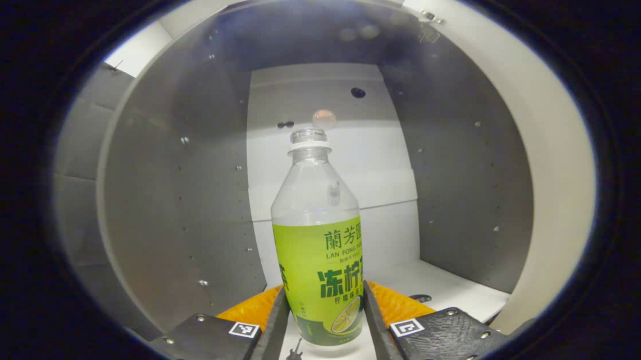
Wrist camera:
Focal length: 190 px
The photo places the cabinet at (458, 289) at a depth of 16.9 centimetres.
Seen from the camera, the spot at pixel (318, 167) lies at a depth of 11.4 centimetres.
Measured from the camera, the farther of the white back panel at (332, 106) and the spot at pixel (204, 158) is the white back panel at (332, 106).
